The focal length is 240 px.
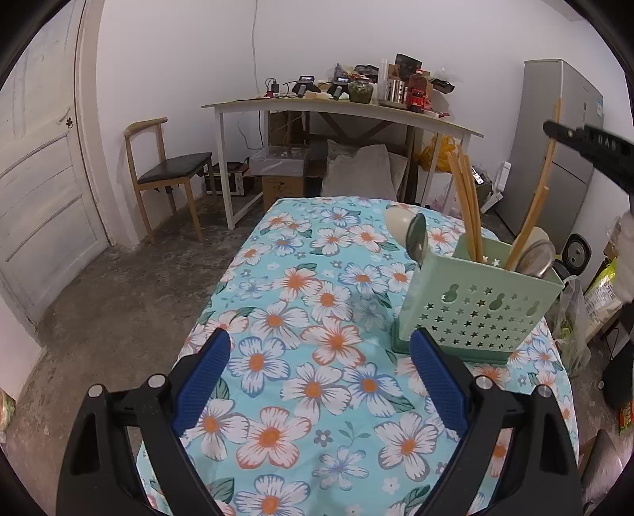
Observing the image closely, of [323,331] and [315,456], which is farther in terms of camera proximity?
[323,331]

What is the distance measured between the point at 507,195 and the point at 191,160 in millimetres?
2405

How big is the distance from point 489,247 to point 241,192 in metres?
1.68

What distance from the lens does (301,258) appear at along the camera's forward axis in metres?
0.37

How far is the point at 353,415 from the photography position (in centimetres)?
20.6

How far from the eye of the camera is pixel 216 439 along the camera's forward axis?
0.573 feet

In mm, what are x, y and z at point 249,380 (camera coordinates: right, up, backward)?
(-69, -115, -225)

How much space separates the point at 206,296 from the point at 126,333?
403mm

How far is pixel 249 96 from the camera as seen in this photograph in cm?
181.3

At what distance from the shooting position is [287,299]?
0.991ft

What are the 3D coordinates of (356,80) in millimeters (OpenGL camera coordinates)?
(196, 935, -947)

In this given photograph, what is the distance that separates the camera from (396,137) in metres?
1.61

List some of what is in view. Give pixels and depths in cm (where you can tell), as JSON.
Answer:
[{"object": "pale green perforated utensil holder", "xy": [475, 314], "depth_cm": 21.4}, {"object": "chair", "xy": [166, 175], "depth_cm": 96.7}, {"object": "cluttered wooden desk", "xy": [345, 111], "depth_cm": 79.6}, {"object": "grey fridge", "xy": [562, 150]}, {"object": "flower-patterned tablecloth", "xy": [317, 317], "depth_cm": 28.1}, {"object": "rice cooker", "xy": [577, 253]}]

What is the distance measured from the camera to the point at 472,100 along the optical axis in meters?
1.38

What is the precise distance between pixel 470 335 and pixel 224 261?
1.09 m

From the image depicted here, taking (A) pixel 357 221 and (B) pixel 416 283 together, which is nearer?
(B) pixel 416 283

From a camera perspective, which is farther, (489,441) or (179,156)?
(179,156)

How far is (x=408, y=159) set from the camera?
4.678 ft
